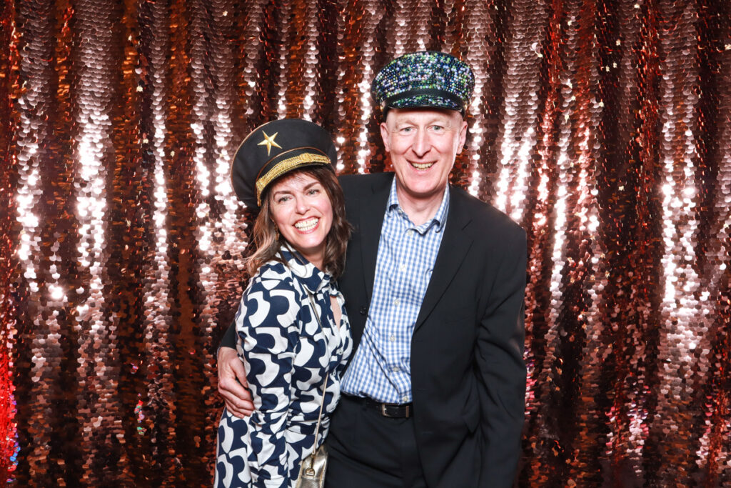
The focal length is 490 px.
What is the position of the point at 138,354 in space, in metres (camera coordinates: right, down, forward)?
(-0.84, 0.41, 1.80)

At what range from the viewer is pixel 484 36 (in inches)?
70.0

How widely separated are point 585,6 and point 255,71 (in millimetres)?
1229

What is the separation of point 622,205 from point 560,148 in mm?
304

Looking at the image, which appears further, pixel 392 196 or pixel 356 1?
pixel 356 1

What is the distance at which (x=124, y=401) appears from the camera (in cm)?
180

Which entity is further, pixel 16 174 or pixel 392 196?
pixel 16 174

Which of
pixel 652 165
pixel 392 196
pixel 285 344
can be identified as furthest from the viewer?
pixel 652 165

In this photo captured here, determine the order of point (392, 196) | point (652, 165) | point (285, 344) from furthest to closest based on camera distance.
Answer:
point (652, 165)
point (392, 196)
point (285, 344)

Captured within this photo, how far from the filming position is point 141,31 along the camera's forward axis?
180 centimetres

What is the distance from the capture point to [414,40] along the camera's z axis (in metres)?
1.79

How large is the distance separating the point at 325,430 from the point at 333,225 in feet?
1.83

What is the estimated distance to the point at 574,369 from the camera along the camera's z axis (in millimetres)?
1784

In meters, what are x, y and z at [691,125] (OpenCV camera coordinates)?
(1.18, -0.43, 1.76)

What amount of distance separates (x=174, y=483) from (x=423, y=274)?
1.30m

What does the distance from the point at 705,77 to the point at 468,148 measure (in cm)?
88

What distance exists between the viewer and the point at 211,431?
71.8 inches

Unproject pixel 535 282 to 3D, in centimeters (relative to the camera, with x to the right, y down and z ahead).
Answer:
(63, 14, 180)

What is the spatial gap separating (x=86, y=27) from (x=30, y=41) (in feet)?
0.67

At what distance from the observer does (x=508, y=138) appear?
70.4 inches

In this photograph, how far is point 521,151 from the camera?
1784mm

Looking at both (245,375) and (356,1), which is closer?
(245,375)

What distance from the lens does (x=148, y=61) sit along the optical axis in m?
1.80
